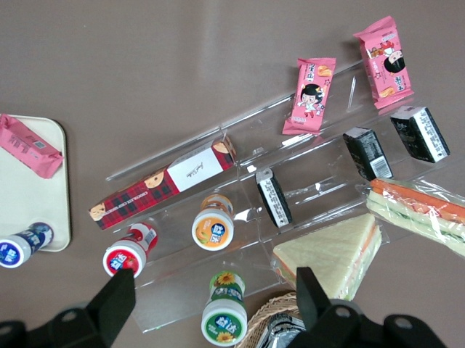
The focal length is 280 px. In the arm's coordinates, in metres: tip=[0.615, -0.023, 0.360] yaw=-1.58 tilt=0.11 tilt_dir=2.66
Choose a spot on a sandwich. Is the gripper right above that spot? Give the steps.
Sandwich: at (417, 214)
Going straight down, the gripper lands at: (240, 158)
Gap right in the image ≈ 0.210 m
Gap up in the image ≈ -0.036 m
Image right, in the arm's axes = (cos(yaw), sin(yaw)) = (cos(-1.58), sin(-1.58)) = (-0.009, -1.000)
Image up, in the arm's axes = (-sin(yaw), cos(yaw)) = (1.000, -0.009)
Move = gap right × image right + gap up × image up = 0.210 × (-0.009, -1.000) + (-0.036) × (1.000, -0.009) = (-0.038, -0.210) m
Goal = tip + move = (0.615, -0.023) + (-0.038, -0.210) = (0.577, -0.233) m
Distance to move = √((-0.038)² + (-0.210)²) = 0.213 m
Lined up (within 0.02 m)? 0.213 ≥ 0.02, so no
